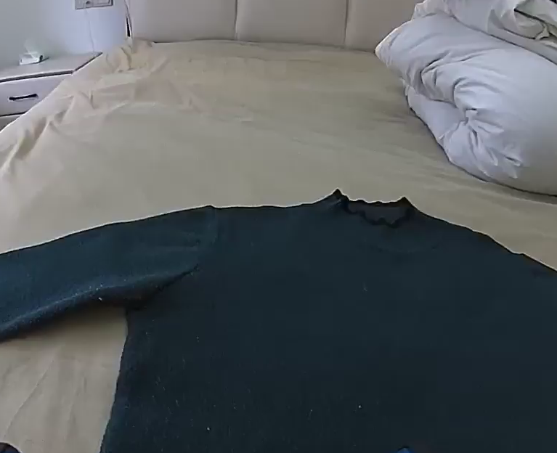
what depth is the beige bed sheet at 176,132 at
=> around 68.4 cm
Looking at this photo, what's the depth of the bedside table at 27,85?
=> around 149.3 cm
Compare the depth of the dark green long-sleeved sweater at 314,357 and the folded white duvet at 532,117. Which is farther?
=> the folded white duvet
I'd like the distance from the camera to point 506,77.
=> around 63.8 cm
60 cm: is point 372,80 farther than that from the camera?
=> yep
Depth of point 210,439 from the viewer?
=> around 23.8 cm
